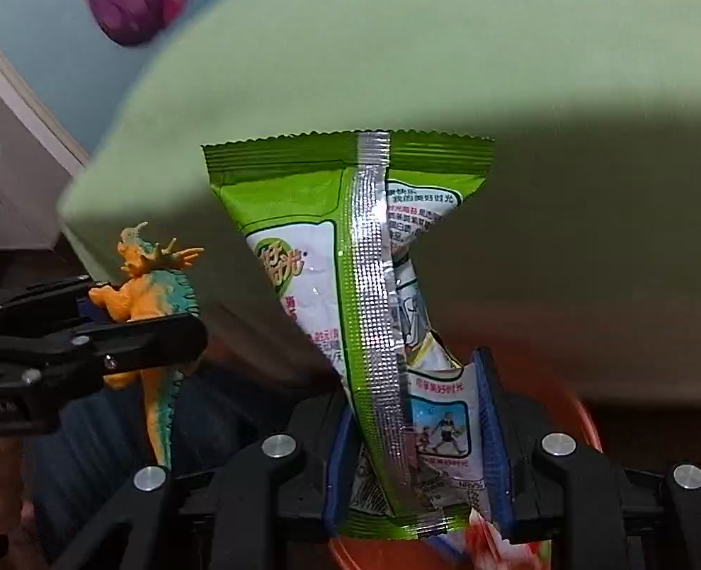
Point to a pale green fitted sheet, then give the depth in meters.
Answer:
(595,37), 0.157 meters

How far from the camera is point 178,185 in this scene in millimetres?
298

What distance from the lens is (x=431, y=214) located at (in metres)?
0.105

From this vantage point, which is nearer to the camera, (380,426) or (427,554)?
(380,426)

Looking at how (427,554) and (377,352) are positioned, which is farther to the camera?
(427,554)

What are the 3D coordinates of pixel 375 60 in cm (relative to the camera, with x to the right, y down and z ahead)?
(1.1, -12.7, 22.5)

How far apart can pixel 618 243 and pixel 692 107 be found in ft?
0.296

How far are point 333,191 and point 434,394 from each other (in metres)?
0.055

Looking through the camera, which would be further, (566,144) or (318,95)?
(318,95)

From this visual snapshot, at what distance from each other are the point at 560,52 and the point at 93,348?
224 millimetres

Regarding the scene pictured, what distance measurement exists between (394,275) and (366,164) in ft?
0.100

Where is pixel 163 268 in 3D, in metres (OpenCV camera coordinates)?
(-0.086, -0.007, 0.186)

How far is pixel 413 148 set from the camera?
0.351ft

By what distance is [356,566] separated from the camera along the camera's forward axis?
0.301 m

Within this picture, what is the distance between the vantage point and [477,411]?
0.094 metres

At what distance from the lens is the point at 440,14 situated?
0.224 meters

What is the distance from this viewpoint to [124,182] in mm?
358

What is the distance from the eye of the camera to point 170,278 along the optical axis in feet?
0.615
